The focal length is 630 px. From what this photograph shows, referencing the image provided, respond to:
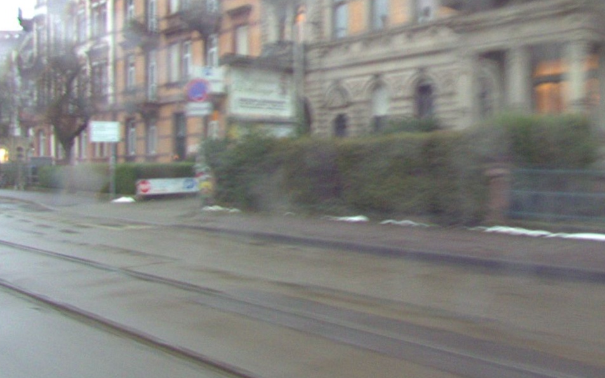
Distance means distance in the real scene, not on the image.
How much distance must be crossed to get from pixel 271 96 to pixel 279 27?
24.3 ft

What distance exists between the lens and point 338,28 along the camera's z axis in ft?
83.6

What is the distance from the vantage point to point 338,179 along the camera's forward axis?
15.9 meters

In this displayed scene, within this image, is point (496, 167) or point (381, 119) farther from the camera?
point (381, 119)

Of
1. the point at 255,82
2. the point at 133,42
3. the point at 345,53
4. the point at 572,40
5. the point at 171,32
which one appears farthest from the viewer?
the point at 133,42

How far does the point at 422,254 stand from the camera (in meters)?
10.4

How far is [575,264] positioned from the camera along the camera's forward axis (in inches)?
344

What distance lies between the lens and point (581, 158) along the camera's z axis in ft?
45.3

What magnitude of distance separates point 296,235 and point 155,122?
24945 mm

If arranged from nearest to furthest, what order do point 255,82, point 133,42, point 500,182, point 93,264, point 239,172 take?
point 93,264 < point 500,182 < point 239,172 < point 255,82 < point 133,42

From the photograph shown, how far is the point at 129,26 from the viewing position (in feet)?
129

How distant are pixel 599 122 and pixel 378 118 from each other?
744 cm

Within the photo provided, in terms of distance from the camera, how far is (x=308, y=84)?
84.9 feet

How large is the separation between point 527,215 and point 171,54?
26.6 metres

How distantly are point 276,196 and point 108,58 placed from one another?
2629cm

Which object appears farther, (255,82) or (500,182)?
(255,82)

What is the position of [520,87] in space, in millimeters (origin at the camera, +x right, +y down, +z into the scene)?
(5763, -2602, 16067)

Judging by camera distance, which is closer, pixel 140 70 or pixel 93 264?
pixel 93 264

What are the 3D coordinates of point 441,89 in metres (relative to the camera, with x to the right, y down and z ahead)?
(4.66, -3.25, 20.69)

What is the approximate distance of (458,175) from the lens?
1278cm

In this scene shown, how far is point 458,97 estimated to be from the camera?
1760 cm

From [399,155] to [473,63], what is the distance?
5091 millimetres

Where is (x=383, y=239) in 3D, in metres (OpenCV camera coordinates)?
(1.60, 0.96, 12.33)
